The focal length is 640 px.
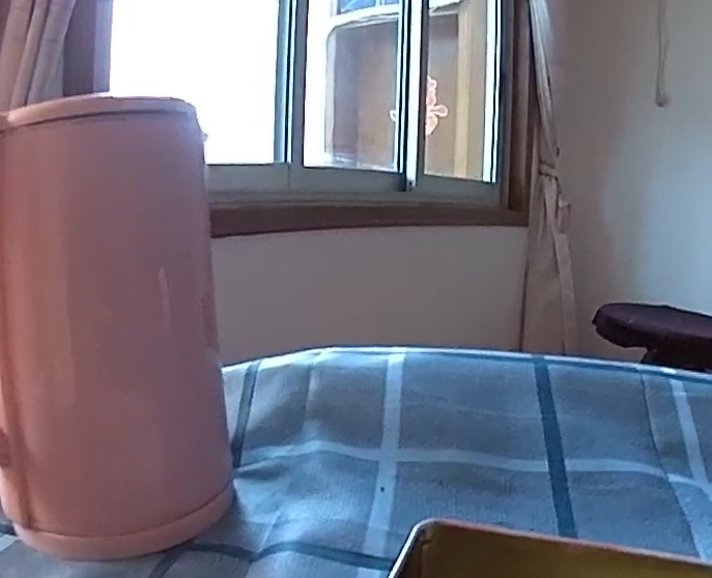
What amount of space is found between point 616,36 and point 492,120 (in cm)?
74.0

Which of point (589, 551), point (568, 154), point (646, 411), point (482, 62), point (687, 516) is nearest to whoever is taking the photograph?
point (589, 551)

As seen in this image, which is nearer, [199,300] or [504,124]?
[199,300]

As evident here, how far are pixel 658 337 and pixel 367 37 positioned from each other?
129.6 cm

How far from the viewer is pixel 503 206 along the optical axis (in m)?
2.338

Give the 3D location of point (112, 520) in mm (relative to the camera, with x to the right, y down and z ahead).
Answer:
(-123, 109, 283)

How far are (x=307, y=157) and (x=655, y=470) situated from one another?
1370 mm

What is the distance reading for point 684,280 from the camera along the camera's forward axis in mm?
2327

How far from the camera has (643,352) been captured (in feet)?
7.056

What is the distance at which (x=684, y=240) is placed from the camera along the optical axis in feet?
7.588

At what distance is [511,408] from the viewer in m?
0.403

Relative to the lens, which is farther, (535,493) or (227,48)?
(227,48)

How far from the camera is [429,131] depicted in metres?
2.071

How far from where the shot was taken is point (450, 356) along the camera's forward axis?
0.447 m

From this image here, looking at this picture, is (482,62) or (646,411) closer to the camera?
(646,411)

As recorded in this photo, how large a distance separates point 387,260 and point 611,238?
1.238m

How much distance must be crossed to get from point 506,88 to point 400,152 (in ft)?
2.224

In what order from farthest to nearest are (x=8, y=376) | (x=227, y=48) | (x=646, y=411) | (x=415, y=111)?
(x=415, y=111) > (x=227, y=48) > (x=646, y=411) > (x=8, y=376)

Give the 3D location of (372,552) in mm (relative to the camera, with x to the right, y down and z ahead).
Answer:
(8, 125, 284)

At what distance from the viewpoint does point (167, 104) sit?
0.294 metres

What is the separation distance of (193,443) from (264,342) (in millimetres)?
1081

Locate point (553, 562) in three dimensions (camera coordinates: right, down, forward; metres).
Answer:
(0.080, 0.107, 0.228)

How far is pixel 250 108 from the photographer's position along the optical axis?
1.437 meters
